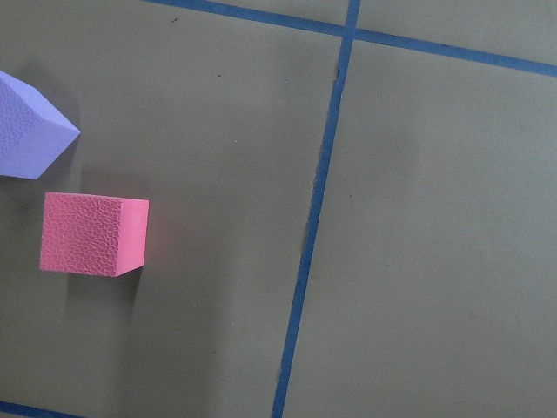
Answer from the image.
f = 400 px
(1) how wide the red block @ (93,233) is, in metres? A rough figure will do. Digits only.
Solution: 0.08
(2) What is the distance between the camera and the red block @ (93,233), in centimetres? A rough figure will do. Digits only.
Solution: 31
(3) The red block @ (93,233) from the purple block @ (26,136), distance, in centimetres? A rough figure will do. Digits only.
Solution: 9
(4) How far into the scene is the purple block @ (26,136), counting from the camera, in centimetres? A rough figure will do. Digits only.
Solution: 31
